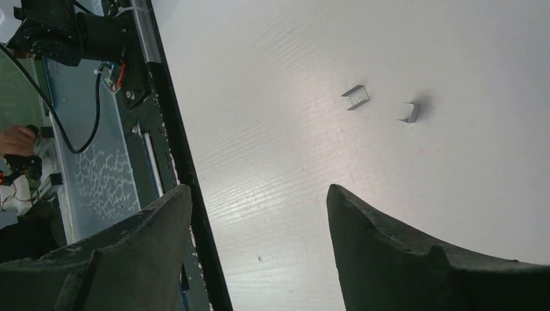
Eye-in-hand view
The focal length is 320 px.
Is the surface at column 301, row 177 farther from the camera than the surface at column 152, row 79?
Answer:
No
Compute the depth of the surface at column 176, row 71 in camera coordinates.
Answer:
Roughly 40.1 cm
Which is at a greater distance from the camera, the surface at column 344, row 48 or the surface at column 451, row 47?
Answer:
The surface at column 344, row 48
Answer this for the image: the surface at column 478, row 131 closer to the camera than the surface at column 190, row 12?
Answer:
Yes
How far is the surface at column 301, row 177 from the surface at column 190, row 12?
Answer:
Roughly 23.9 cm
